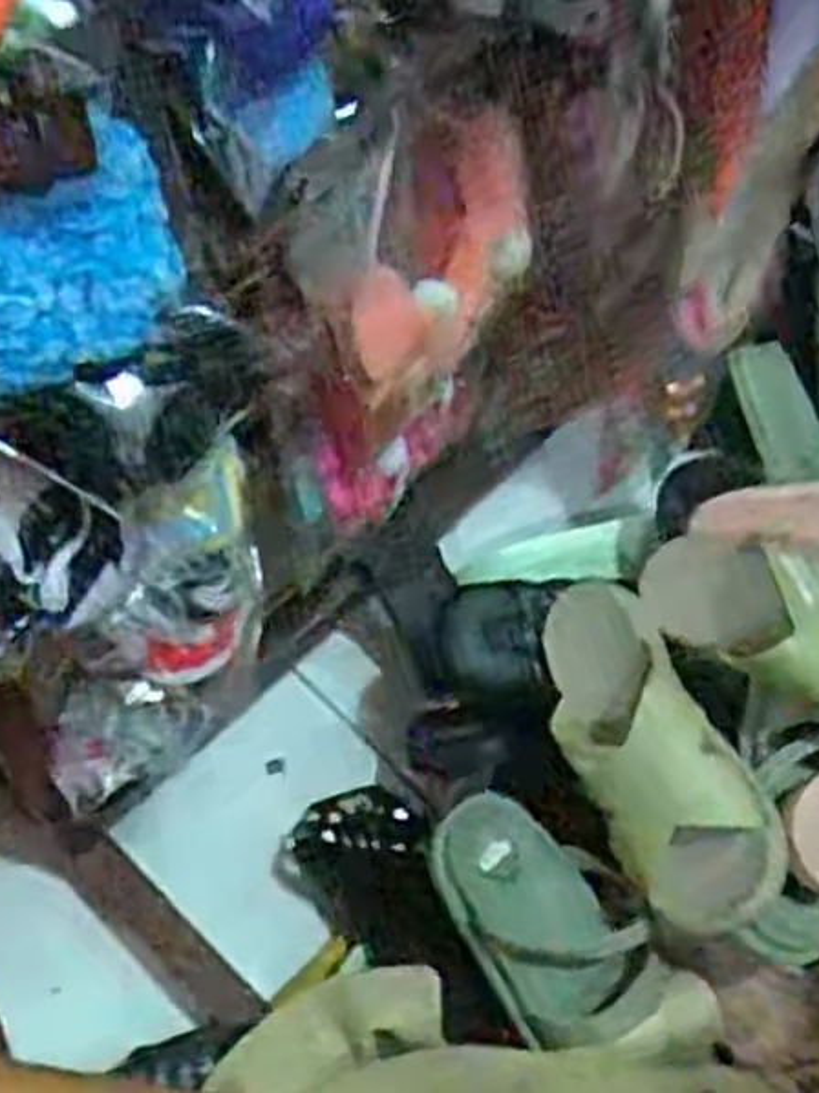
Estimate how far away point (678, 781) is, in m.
0.679
